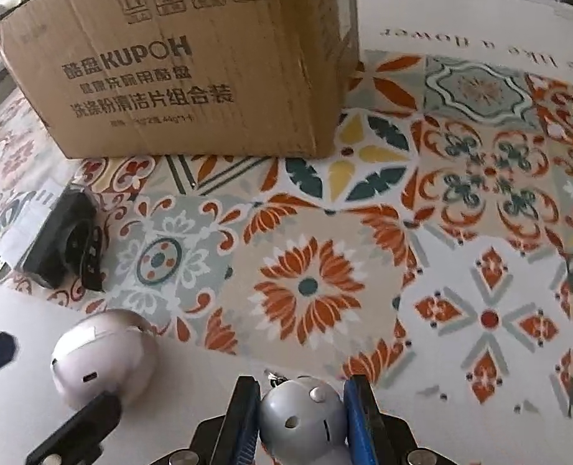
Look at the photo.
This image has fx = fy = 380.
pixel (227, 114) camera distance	8.7 inches.
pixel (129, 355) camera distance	6.2 inches.
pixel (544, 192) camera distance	7.8 inches.
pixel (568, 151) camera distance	8.5 inches.
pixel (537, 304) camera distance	6.3 inches.
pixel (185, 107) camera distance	8.8 inches.
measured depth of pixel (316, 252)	7.9 inches.
